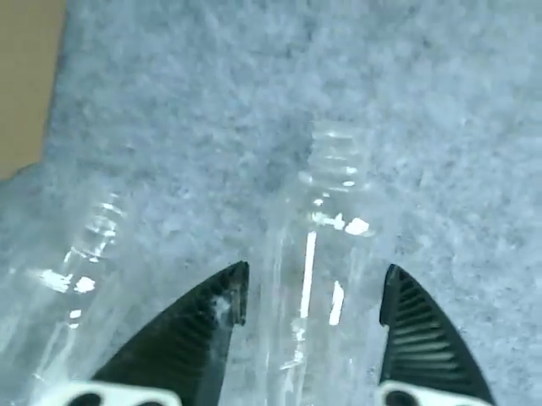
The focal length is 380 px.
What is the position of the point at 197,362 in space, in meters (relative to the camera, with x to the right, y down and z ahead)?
(-0.018, 0.036, 0.086)

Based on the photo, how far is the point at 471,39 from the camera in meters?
0.122

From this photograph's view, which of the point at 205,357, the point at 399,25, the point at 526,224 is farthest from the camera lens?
the point at 526,224

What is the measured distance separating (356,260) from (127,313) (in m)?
0.098

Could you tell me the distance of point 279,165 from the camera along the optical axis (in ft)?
0.451

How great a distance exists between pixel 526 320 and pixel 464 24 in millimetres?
121

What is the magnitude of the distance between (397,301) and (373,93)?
0.068m

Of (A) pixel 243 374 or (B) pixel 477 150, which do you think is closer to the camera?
(B) pixel 477 150

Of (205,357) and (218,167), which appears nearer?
(205,357)

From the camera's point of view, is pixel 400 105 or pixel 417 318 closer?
pixel 417 318

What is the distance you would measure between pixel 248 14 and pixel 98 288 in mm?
120

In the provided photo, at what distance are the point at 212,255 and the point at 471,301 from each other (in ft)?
0.351

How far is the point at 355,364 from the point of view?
158 mm

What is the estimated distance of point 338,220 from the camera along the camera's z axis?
0.473 ft

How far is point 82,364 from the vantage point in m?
0.171

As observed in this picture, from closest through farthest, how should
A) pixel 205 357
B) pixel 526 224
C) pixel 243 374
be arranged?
1. pixel 205 357
2. pixel 526 224
3. pixel 243 374

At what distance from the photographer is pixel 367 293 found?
14.8 centimetres

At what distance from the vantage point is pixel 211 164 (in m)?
0.138

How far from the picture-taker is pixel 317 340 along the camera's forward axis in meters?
0.152

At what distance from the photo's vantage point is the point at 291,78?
0.415ft

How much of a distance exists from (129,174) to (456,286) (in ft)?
0.439

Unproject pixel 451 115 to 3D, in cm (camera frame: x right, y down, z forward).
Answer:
(5.8, -3.0, 13.1)

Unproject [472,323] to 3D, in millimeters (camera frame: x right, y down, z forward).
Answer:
(81, 50, 161)
